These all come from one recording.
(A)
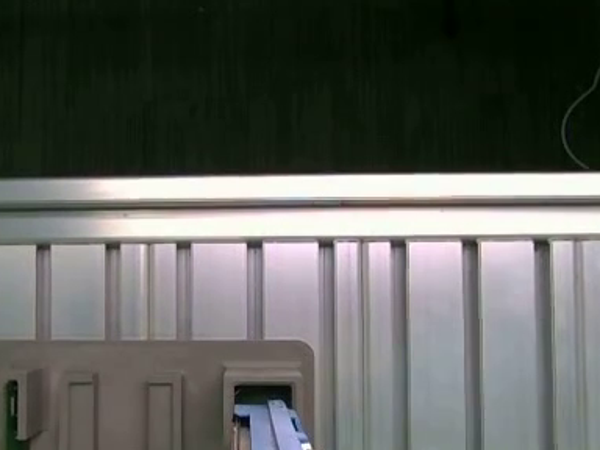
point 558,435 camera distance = 34.5 cm.
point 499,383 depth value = 34.6 cm.
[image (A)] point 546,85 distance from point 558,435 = 102.9 cm.
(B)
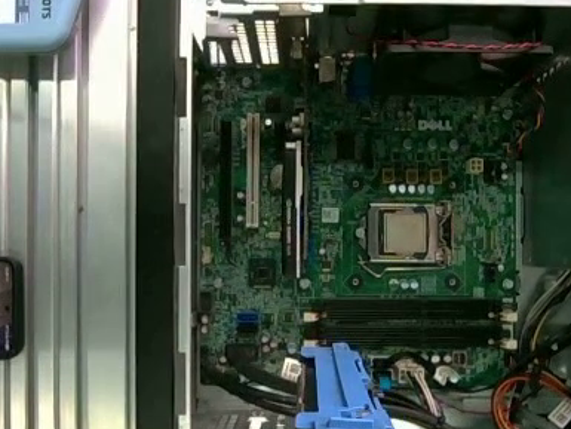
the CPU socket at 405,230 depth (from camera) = 44.3 cm.
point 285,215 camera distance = 38.1 cm.
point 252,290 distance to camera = 44.7 cm.
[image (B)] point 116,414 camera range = 46.2 cm.
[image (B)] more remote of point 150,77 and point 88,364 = Point 88,364.
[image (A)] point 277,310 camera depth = 34.1 cm.
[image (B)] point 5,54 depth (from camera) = 45.4 cm.
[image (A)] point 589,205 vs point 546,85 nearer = Point 589,205.
